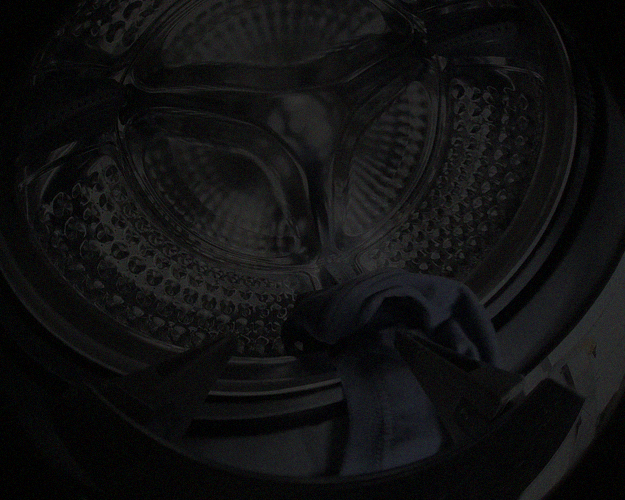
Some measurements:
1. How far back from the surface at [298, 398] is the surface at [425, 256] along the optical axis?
7 inches
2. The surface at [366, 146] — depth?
9 inches
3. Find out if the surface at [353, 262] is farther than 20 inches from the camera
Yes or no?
no
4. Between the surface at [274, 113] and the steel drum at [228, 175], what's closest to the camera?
the surface at [274, 113]
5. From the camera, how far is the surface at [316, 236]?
11 inches
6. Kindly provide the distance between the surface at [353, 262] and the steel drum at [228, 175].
10 inches
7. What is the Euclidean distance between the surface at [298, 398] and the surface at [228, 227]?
9 inches
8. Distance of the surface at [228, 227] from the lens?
10 inches
